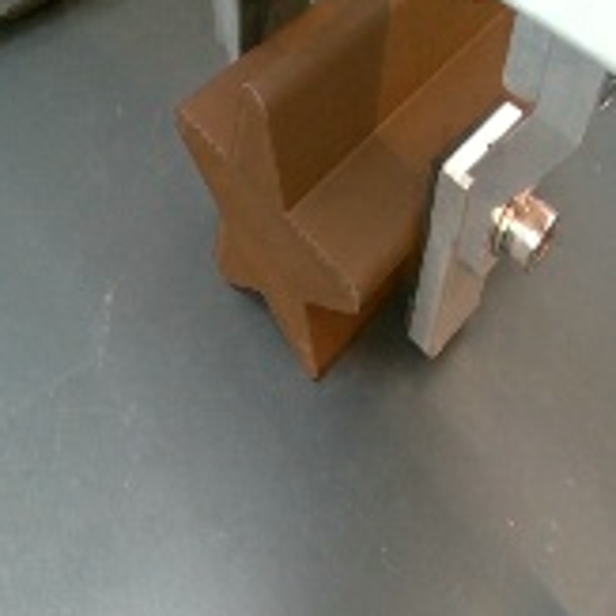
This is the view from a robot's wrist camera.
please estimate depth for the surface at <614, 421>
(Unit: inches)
5.3 in.
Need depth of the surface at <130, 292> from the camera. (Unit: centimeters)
14.7 cm.
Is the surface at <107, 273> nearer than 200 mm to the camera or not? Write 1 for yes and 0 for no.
1
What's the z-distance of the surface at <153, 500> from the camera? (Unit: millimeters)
122 mm.
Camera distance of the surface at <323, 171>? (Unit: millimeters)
122 mm.
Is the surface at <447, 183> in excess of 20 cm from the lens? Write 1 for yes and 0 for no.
0
